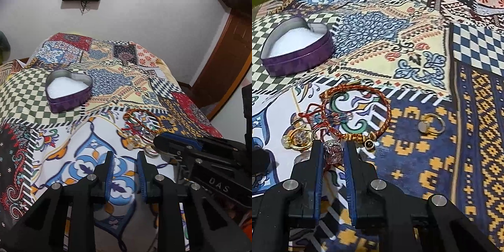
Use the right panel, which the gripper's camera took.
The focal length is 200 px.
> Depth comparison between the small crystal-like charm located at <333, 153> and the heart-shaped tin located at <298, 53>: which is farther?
The heart-shaped tin.
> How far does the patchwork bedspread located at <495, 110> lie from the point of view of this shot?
6.9 inches.
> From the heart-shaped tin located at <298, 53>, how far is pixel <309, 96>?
3.4 inches.
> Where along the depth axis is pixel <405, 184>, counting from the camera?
4.7 inches.
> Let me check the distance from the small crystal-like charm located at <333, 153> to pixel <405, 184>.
2.0 inches.
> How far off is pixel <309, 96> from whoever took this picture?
6.6 inches.
